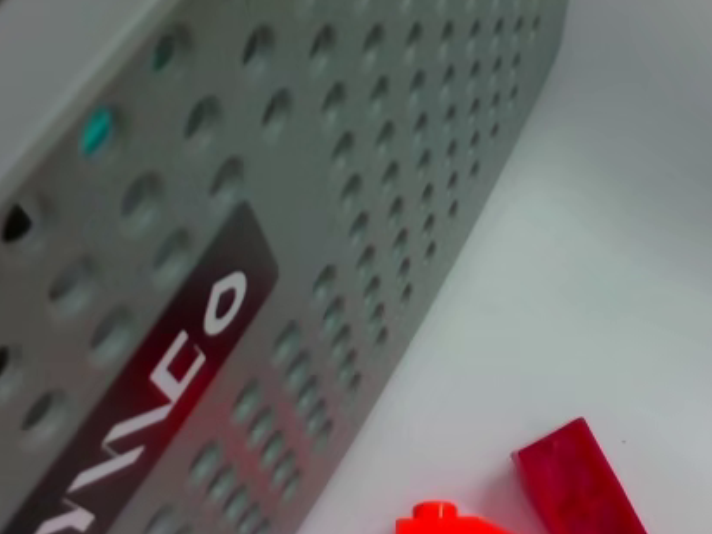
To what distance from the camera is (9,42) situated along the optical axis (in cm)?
7.5

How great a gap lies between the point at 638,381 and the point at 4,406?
0.157 meters

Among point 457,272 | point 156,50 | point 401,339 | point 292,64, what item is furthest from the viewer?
point 457,272

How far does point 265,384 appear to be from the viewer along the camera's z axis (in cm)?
14.8

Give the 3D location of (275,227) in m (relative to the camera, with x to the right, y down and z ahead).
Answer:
(-0.010, -0.005, 0.129)

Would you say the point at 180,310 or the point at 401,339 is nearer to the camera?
the point at 180,310

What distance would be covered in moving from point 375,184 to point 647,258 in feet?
0.335

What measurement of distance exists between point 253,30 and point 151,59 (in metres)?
0.016

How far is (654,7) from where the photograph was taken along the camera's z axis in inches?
10.60

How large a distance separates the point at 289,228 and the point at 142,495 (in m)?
0.037

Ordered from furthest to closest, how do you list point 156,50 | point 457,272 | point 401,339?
point 457,272, point 401,339, point 156,50

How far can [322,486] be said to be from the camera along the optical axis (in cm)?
20.2

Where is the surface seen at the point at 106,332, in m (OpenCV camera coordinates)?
(-0.024, 0.006, 0.104)

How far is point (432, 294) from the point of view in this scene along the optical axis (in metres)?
0.221

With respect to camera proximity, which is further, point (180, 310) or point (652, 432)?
point (652, 432)

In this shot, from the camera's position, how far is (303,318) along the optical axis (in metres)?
0.150

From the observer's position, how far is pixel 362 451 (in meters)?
0.221

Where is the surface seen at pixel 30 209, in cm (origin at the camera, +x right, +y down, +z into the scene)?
(-2.6, -0.4, 8.5)

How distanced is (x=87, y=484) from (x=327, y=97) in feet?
0.171

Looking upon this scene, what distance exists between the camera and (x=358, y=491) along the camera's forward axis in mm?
217

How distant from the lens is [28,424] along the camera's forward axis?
0.100 metres

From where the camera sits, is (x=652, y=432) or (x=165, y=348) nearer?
(x=165, y=348)

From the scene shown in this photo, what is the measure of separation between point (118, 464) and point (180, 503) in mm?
23
